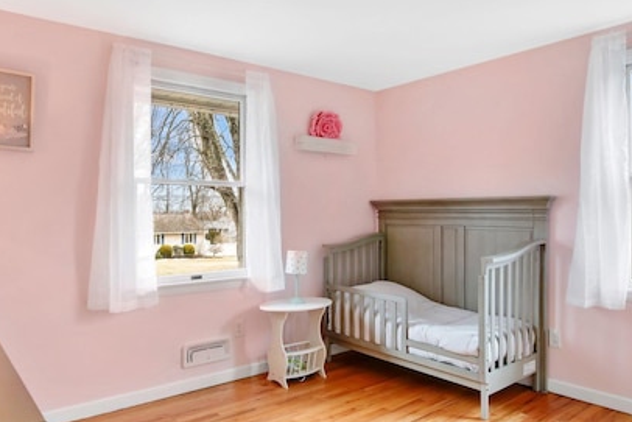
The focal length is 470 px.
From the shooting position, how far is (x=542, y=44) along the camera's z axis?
3.09 metres

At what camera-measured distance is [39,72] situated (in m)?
2.45

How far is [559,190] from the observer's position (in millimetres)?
3035

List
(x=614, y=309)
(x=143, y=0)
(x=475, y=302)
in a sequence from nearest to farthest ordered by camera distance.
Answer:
(x=143, y=0), (x=614, y=309), (x=475, y=302)

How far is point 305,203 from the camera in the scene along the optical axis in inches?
142

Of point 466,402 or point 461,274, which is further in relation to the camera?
point 461,274

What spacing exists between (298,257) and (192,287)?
72cm

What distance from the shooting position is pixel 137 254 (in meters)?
2.66

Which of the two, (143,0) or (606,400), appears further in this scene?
(606,400)

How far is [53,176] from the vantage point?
2.48 m

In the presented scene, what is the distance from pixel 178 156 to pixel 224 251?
28.4 inches

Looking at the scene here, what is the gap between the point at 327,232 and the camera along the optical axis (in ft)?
12.3

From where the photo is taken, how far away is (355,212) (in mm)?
3962

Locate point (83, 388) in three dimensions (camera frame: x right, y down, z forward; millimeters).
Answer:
(-1321, 1006, 2560)

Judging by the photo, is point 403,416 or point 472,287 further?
point 472,287

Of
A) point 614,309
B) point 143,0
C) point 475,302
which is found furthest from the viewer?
point 475,302

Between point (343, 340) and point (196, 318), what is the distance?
108 centimetres

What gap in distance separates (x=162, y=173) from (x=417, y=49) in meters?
1.82

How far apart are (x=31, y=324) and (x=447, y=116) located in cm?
307

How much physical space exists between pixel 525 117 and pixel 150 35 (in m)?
2.43

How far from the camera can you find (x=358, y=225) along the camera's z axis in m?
3.98

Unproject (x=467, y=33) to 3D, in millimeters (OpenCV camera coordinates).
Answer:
(888, -1046, 2876)

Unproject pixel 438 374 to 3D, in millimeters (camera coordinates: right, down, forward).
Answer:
(727, 984, 2862)
